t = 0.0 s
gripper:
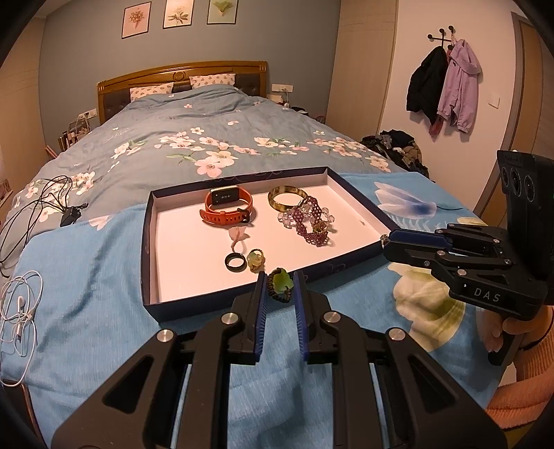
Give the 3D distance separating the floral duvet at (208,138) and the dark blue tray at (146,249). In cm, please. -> 66.1 cm
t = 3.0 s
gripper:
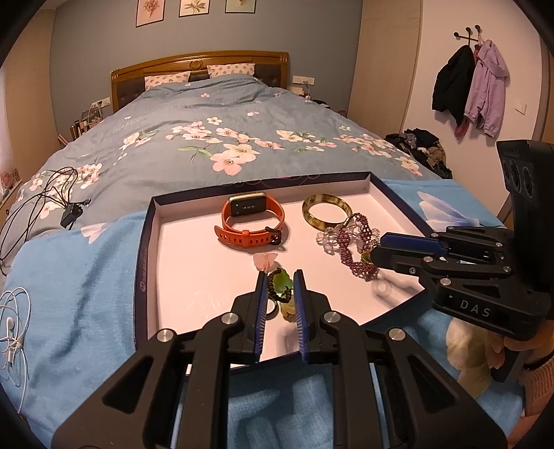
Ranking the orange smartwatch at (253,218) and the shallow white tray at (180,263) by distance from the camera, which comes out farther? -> the orange smartwatch
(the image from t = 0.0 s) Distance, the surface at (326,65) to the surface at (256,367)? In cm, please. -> 280.1 cm
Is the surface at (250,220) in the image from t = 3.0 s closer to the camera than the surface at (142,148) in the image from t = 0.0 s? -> yes
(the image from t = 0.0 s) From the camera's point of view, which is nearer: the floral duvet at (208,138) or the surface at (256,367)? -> the surface at (256,367)
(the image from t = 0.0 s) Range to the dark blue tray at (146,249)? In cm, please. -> 18.9 cm
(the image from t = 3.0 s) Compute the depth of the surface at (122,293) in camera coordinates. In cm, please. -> 14.5 cm
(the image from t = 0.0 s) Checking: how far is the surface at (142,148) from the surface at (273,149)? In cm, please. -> 46.2 cm
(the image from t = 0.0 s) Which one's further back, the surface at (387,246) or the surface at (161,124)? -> the surface at (161,124)
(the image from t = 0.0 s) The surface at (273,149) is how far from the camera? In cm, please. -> 75.1 cm
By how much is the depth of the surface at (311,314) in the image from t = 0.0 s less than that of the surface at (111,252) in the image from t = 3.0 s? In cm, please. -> 8.9 cm
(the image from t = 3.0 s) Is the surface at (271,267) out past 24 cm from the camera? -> no
